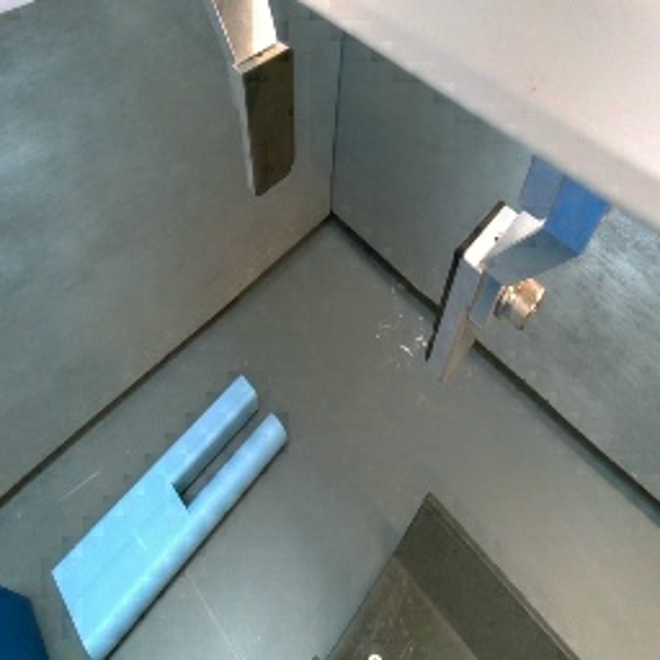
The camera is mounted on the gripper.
The spot at (297,398) has a depth from the camera of 32.2cm.
The spot at (215,568) appears at a camera distance of 26.4cm.
Of the spot at (604,331) and the spot at (589,622), the one with the larger depth is the spot at (604,331).
The depth of the spot at (16,243) is 27.6cm.
